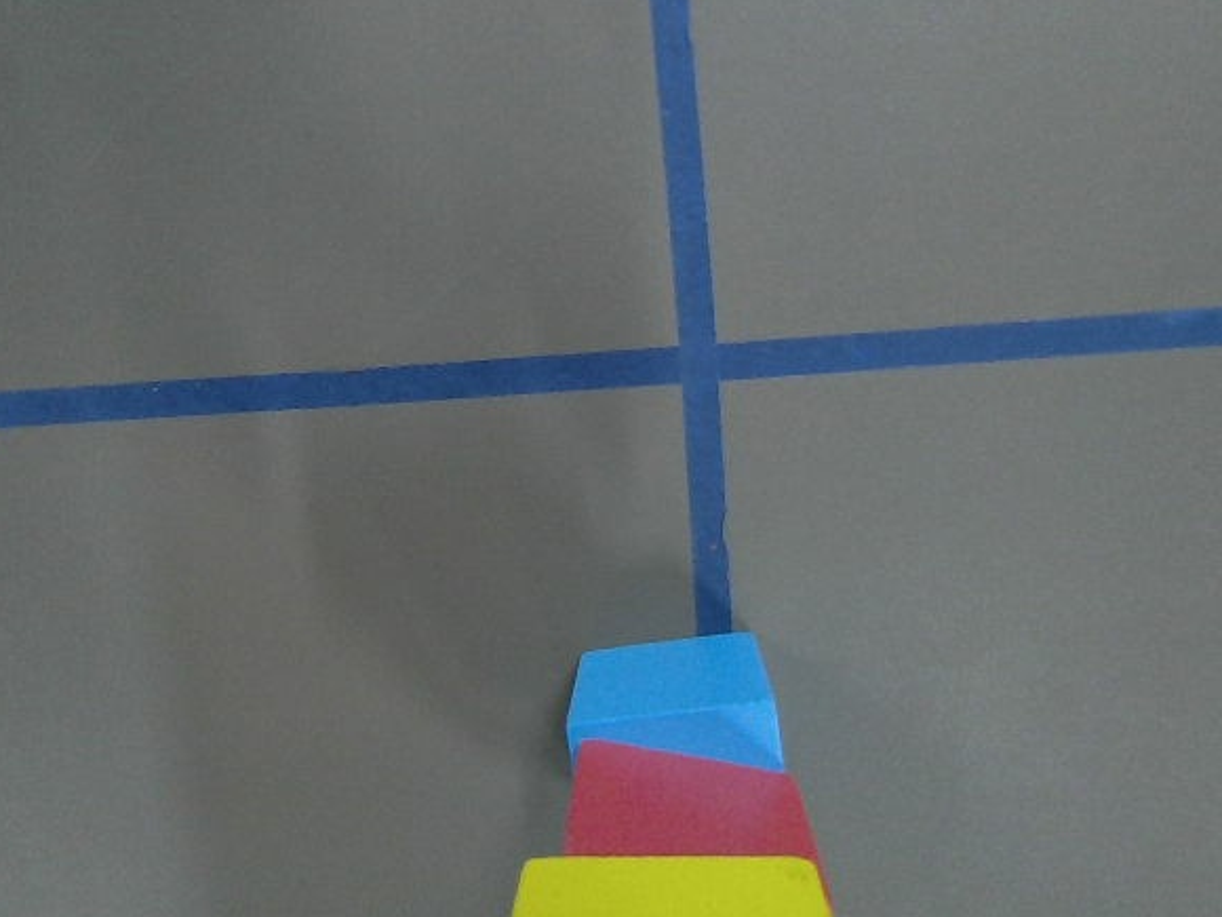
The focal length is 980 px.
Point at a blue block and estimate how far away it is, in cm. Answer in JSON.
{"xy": [654, 713], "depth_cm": 22.1}
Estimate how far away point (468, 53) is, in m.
0.25
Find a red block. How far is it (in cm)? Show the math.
Location: (645, 802)
Endpoints: (574, 797), (803, 810)
Apparent span = sqrt((803 - 574)^2 + (810 - 797)^2) = 229 px
Real span ≈ 4.7 cm
Distance = focal length * real span / apparent span = 980 * 4.7 / 229 = 20.1 cm
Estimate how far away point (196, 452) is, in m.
0.27
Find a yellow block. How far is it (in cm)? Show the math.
Location: (565, 892)
Endpoints: (519, 894), (822, 894)
Apparent span = 822 - 519 = 303 px
Real span ≈ 4.9 cm
Distance = focal length * real span / apparent span = 980 * 4.9 / 303 = 15.8 cm
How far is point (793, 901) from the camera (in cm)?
15.7
